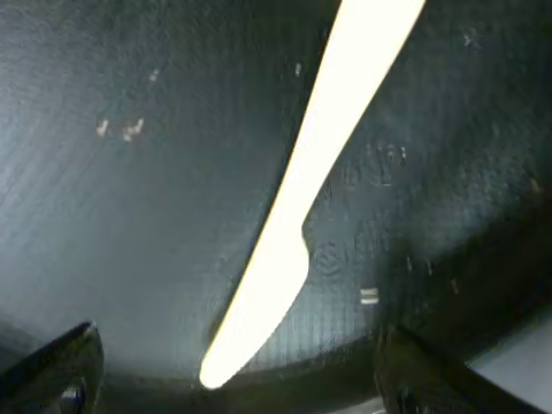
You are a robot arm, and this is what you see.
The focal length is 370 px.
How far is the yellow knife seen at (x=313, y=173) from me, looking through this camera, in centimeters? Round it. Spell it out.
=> fourteen centimetres
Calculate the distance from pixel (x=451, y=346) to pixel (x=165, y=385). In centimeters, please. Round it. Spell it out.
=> fourteen centimetres
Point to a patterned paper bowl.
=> no patterned paper bowl in view
